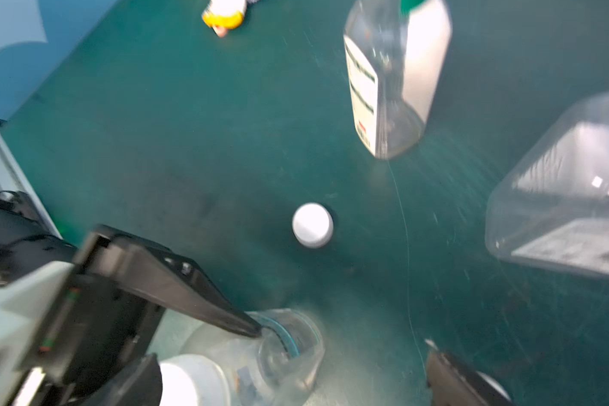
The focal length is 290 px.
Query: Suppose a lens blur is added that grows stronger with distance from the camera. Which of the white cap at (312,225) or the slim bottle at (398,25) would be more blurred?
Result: The white cap
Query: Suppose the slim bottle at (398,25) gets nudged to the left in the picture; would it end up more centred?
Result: Yes
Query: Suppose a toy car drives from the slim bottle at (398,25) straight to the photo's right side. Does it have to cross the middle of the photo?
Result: No
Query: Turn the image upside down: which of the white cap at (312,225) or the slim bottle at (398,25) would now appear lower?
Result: The slim bottle
